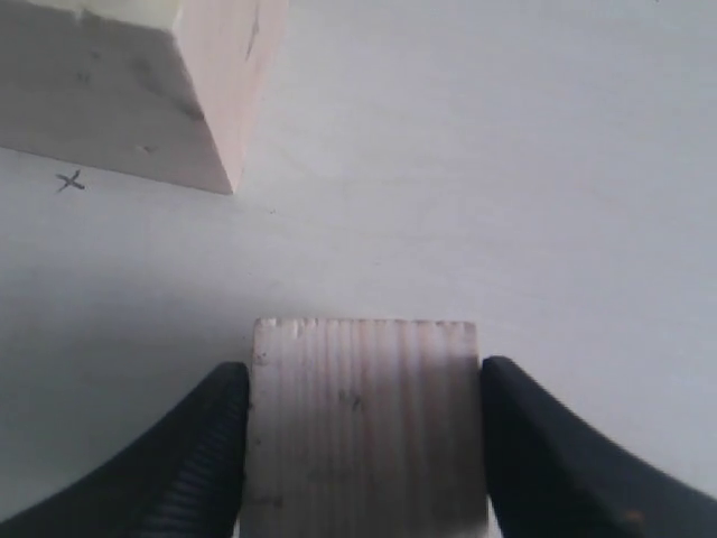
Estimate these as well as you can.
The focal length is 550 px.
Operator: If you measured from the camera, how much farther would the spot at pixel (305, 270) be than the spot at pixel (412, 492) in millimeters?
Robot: 64 mm
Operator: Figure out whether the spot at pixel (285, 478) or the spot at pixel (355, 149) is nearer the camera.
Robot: the spot at pixel (285, 478)
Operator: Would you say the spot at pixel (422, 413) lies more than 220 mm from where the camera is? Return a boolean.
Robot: false
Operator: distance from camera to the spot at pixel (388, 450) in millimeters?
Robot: 113 mm
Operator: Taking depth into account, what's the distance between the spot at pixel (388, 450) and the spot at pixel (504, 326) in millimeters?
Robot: 75 mm
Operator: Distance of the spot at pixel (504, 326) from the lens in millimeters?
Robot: 174 mm
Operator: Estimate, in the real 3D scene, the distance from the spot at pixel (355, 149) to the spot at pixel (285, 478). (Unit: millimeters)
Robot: 112 mm
